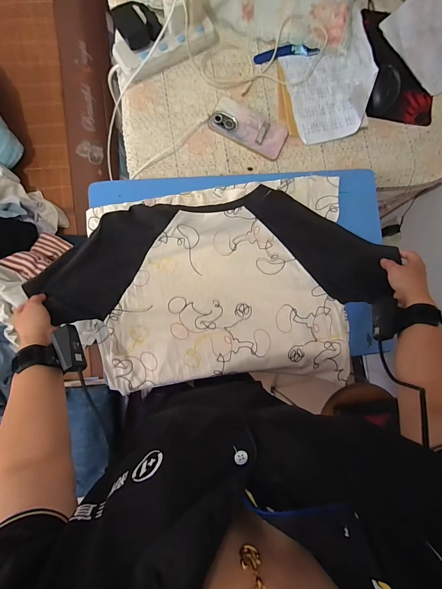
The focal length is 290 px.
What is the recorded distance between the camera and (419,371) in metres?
0.41

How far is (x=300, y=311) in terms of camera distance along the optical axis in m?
0.58

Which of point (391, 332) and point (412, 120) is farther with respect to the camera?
point (412, 120)

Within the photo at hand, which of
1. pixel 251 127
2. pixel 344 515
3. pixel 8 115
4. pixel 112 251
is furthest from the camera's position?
pixel 8 115

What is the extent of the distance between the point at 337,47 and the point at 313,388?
1.16 m

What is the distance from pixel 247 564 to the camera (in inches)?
6.93

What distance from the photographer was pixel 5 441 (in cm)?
33.9

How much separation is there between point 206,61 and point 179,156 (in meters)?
0.22

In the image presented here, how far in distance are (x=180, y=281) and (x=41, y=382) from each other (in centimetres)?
27.7

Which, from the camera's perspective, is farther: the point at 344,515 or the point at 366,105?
the point at 366,105

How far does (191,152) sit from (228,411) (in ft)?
1.76

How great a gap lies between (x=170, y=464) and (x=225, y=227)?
45.0 centimetres

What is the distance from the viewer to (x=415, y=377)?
1.341 feet

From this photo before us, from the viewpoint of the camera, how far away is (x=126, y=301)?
0.54 metres

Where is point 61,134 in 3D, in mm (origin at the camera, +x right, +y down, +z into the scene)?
(-499, -501, 913)

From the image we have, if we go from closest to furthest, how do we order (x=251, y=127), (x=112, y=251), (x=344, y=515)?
(x=344, y=515), (x=112, y=251), (x=251, y=127)

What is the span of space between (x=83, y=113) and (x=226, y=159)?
0.60 m

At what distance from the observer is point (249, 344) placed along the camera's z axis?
1.901 feet

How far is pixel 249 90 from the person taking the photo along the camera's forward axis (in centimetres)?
63.6

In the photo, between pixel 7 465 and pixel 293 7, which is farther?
pixel 293 7

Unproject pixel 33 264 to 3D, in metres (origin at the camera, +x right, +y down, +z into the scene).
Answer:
(-0.481, -0.077, 0.745)

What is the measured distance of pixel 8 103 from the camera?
0.90m

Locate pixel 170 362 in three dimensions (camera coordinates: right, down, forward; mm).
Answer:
(-99, 131, 564)
